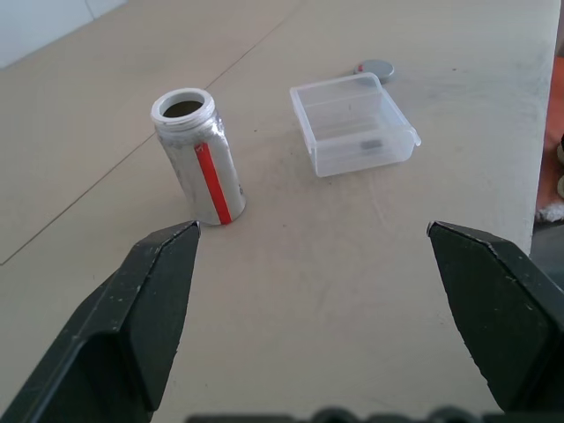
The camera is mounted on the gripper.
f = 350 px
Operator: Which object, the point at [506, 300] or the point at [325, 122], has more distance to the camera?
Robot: point at [325, 122]
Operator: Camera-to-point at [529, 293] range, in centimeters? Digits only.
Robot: 6.4
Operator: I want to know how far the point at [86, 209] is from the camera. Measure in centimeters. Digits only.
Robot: 33.9
